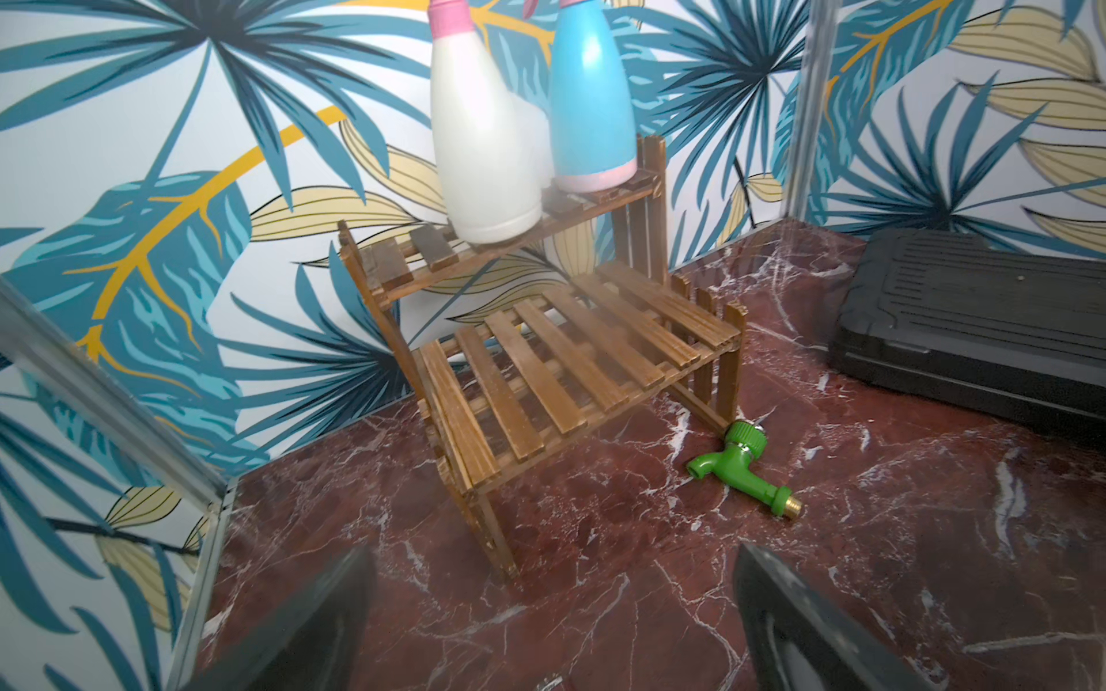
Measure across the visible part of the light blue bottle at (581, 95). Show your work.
Real span ≈ 7.2 cm
Endpoints: (549, 98), (630, 91)
Span in pixels = √((630 - 549)² + (98 - 91)²) = 81 px
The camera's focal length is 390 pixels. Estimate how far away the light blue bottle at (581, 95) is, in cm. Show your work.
Depth = focal length · real span / span in pixels = 390 · 7.2 / 81 = 34.7 cm
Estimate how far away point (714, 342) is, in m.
0.369
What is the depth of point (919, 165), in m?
0.666
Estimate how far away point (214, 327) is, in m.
0.500
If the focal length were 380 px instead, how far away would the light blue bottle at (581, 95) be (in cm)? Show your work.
Depth = focal length · real span / span in pixels = 380 · 7.2 / 81 = 33.8 cm
